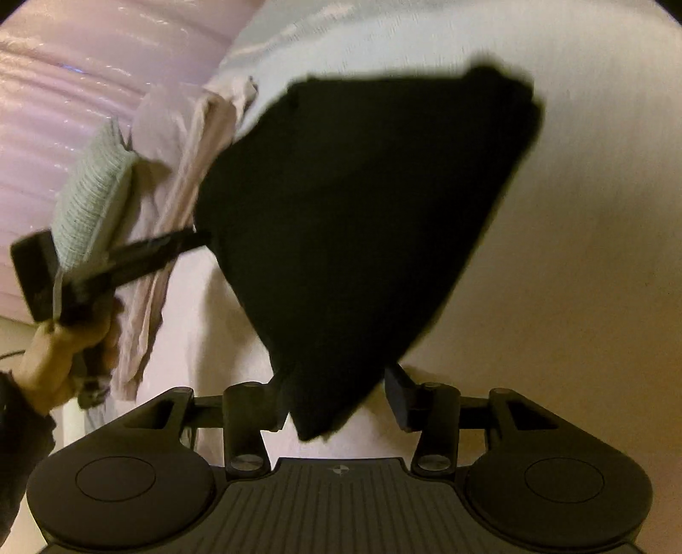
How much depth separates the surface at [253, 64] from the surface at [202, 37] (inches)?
22.0

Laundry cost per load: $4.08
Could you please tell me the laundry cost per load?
$4.08

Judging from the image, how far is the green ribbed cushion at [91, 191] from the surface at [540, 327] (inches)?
26.9

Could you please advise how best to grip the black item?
Pinch it gently by an edge or corner

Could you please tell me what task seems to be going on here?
Handling or folding a black cloth

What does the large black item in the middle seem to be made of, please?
It seems to be made of soft, dark fabric.

